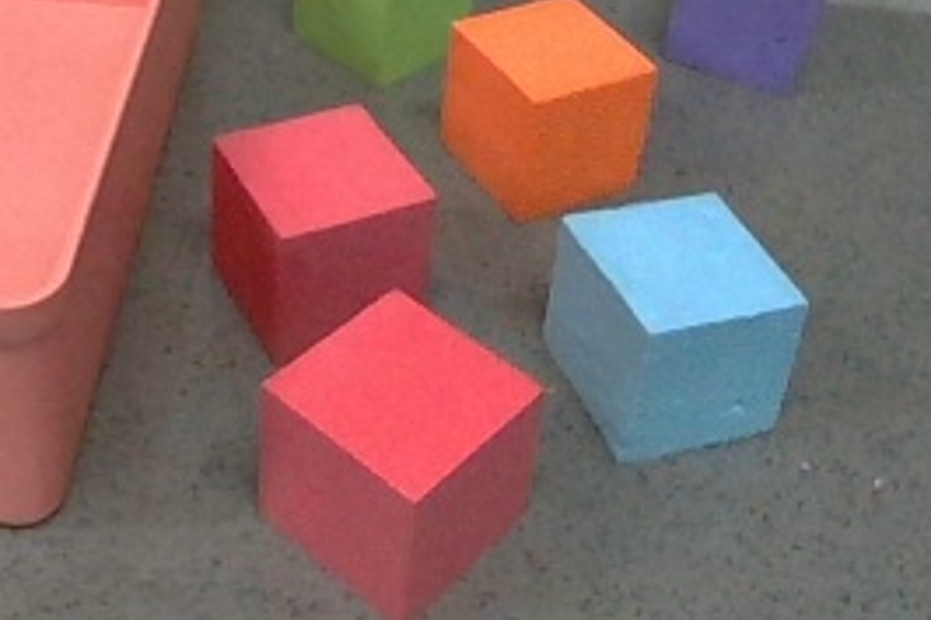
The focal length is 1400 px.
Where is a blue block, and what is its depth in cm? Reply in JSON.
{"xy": [670, 327], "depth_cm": 42.8}
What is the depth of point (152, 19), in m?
0.484
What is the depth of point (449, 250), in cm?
54.7
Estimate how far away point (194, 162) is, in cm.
58.4
